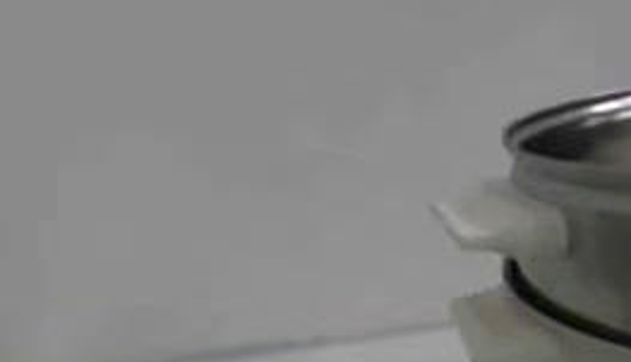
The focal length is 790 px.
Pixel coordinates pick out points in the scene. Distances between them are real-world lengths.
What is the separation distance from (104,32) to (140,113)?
7.4cm

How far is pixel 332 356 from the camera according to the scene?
71.2cm

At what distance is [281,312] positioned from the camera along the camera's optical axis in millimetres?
738

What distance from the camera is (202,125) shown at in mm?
702

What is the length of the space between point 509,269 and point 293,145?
0.331 metres

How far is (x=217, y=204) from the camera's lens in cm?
71.5

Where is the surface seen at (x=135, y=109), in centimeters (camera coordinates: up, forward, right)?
(6.2, 69.3, -15.9)

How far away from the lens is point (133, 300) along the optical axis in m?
0.721

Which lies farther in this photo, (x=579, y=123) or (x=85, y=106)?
(x=85, y=106)

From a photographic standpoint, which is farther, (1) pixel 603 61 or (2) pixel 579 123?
(1) pixel 603 61

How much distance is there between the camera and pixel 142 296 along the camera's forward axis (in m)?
0.721

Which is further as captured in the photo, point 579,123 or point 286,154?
point 286,154

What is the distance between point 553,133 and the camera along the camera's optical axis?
46.7 centimetres

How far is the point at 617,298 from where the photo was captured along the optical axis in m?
0.336

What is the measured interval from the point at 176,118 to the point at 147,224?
0.323 feet

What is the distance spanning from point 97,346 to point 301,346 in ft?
0.638

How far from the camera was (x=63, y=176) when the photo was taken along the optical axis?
2.279 feet

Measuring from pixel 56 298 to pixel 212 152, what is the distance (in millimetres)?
201

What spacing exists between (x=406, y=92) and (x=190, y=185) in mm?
205

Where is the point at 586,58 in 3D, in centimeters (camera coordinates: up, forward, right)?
(10.0, 73.0, 22.7)

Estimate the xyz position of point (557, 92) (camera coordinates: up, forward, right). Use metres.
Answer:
(0.073, 0.732, 0.205)
